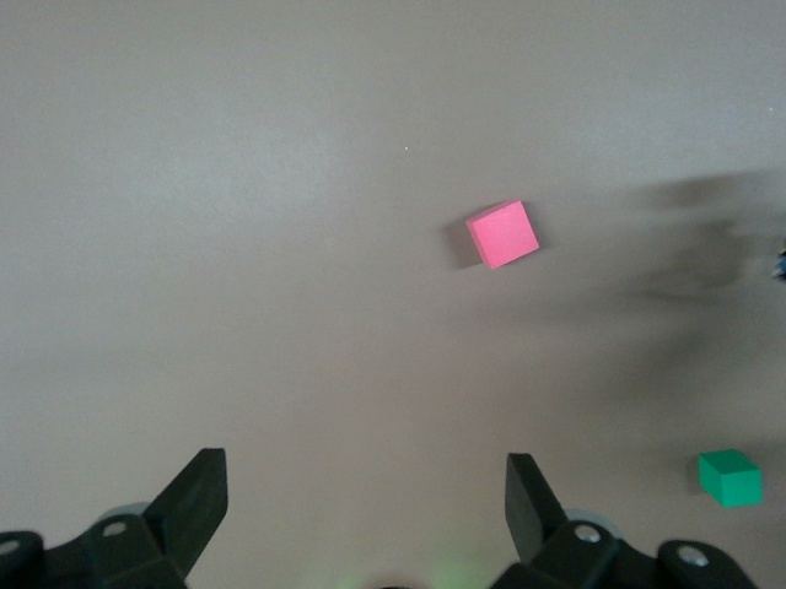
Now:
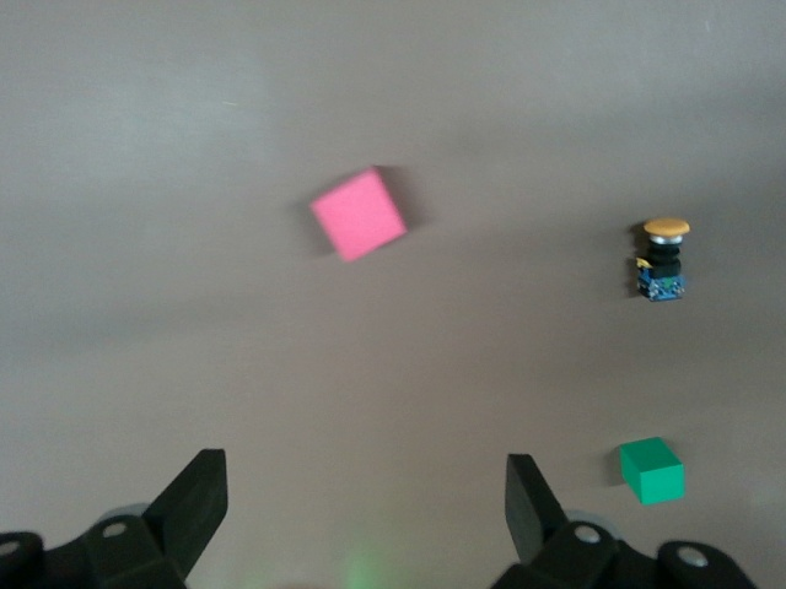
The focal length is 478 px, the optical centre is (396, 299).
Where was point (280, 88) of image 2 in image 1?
[445, 139]
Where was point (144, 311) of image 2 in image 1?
[310, 305]
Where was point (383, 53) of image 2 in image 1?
[524, 117]
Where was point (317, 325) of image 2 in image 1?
[448, 326]
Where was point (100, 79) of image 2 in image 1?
[313, 125]
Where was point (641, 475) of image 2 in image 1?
[722, 478]
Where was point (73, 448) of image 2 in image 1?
[226, 422]
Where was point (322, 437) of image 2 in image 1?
[438, 427]
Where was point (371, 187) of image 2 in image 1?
[517, 210]
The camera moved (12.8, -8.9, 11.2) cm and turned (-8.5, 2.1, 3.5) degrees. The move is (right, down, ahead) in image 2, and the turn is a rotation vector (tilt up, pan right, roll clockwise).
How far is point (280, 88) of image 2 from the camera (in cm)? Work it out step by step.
In image 1: (445, 139)
Lens distortion: small
Without the rotation = (445, 139) rotated by (8.5, -2.1, -3.5) degrees = (417, 54)
Shift in x = 417 - 280 = 137 px
Pixels from centre = 417 - 396 = 21 px
Depth = (focal length * move right - pixels from centre * move ahead) / shift = (478 * 12.8 - 21 * 11.2) / 137 = (6118.4 - 235.2) / 137 = 5883.2 / 137 = 42.9 cm
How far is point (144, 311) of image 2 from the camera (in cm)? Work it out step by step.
In image 1: (310, 305)
Lens distortion: small
Without the rotation = (310, 305) rotated by (8.5, -2.1, -3.5) degrees = (289, 239)
Shift in x = 289 - 144 = 145 px
Pixels from centre = 289 - 396 = -107 px
Depth = (focal length * move right - pixels from centre * move ahead) / shift = (478 * 12.8 - (-107) * 11.2) / 145 = (6118.4 - (-1198.4)) / 145 = 7316.8 / 145 = 50.5 cm
